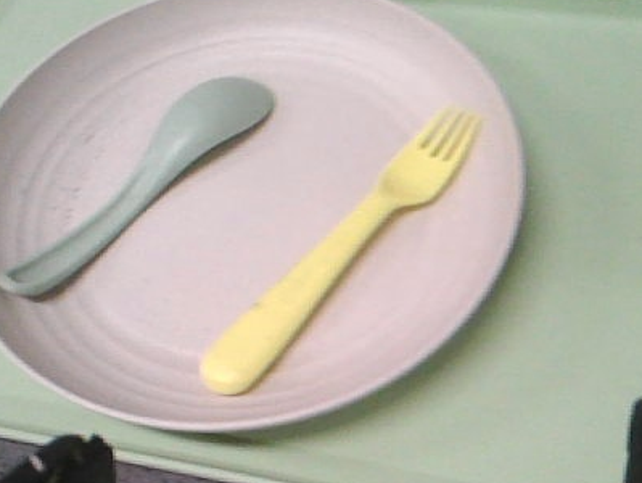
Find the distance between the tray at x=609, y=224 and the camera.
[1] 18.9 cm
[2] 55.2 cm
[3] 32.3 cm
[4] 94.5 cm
3
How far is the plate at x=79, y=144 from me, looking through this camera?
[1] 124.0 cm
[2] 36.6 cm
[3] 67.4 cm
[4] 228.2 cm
2
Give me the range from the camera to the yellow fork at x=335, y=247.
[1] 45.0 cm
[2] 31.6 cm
2
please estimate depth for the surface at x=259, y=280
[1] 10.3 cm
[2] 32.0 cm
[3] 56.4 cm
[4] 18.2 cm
2
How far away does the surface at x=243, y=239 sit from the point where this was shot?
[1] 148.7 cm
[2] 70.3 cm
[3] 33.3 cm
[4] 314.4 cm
3
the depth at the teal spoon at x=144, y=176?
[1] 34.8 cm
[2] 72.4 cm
1
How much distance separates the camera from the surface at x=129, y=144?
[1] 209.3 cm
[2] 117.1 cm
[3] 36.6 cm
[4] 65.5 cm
3
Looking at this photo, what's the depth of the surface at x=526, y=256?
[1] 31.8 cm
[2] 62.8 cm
1
